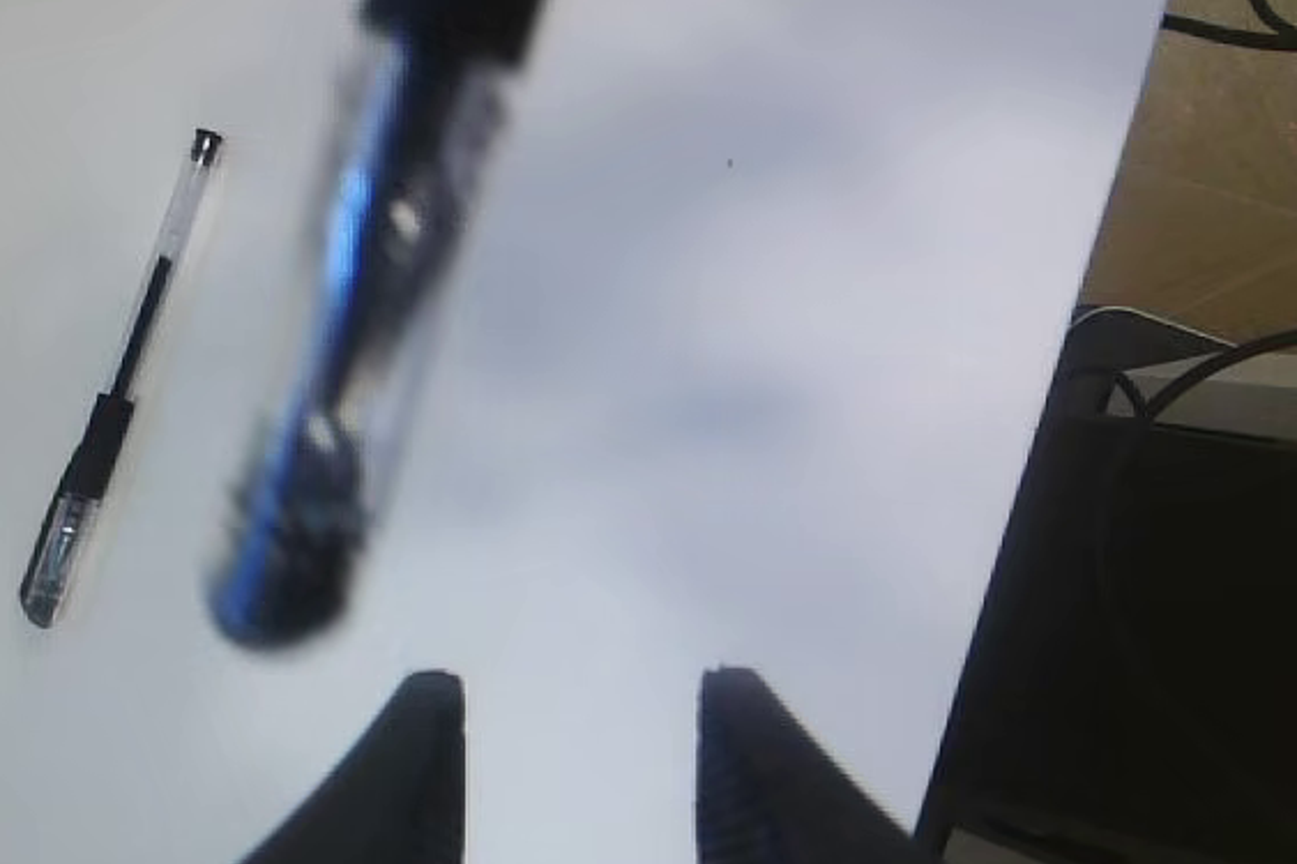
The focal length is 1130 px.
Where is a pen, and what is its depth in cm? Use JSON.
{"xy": [90, 466], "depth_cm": 32.5}
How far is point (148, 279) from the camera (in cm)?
33.5
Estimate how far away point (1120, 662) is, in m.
0.625
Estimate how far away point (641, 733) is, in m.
0.309
